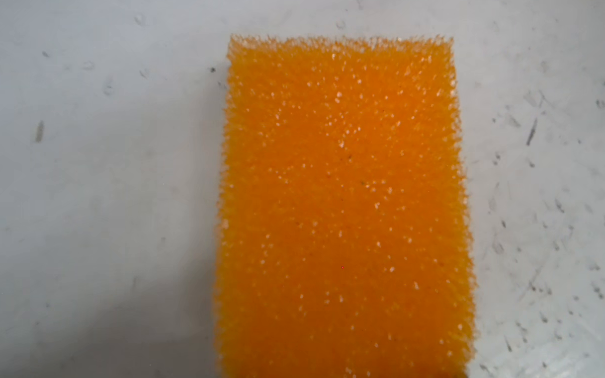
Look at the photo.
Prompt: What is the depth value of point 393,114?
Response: 3.8 inches

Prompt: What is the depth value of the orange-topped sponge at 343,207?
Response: 3.6 inches

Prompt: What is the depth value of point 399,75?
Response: 3.9 inches

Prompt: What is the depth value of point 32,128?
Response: 5.6 inches

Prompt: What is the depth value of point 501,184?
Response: 4.6 inches

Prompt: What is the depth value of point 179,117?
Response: 5.4 inches

